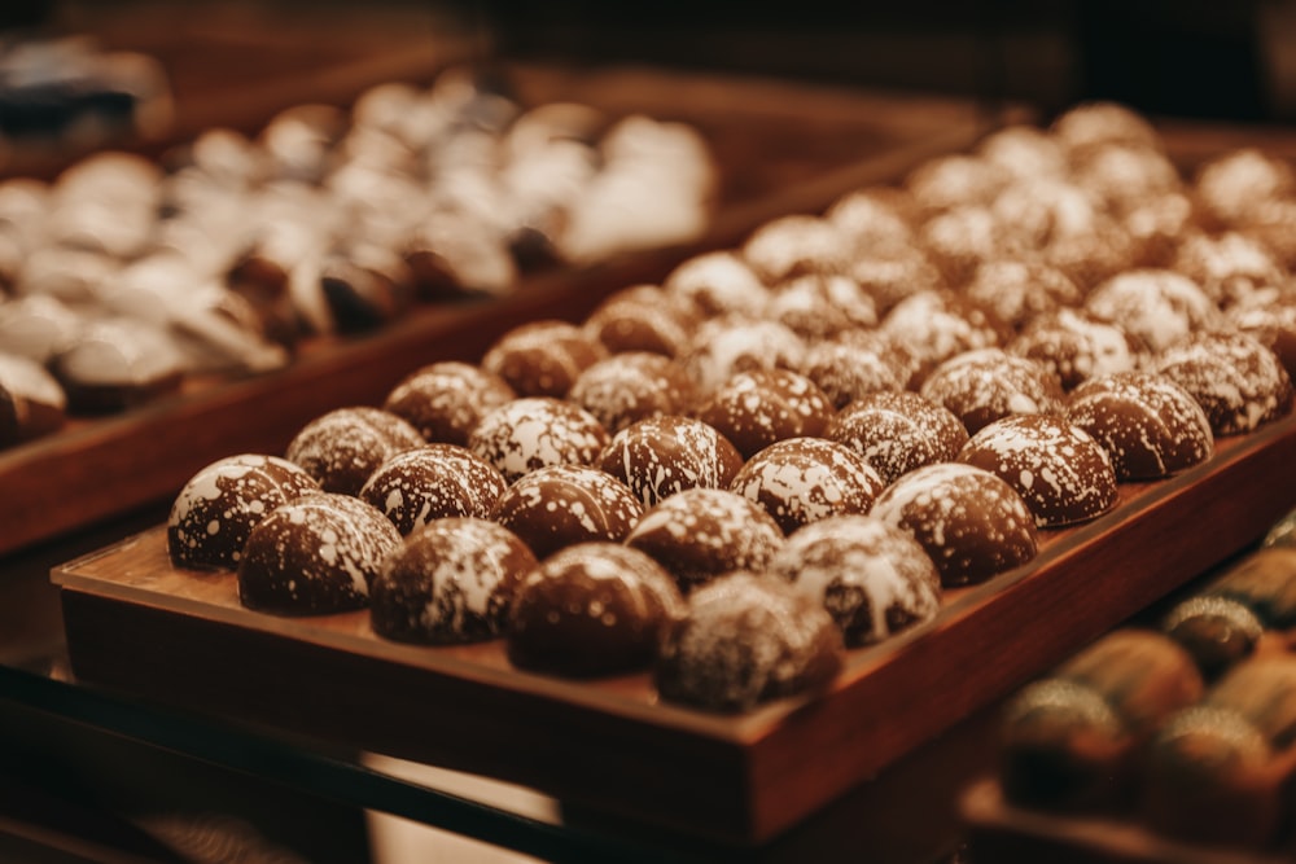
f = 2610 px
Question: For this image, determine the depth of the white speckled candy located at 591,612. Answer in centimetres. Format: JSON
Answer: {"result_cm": 44.2}

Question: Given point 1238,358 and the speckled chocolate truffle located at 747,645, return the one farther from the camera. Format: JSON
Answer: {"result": "point 1238,358"}

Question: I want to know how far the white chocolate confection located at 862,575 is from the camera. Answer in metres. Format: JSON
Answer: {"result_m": 0.446}

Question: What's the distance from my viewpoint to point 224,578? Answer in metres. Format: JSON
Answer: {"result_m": 0.510}

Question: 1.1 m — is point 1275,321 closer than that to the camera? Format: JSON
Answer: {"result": true}

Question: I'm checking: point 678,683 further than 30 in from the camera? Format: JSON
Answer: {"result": false}

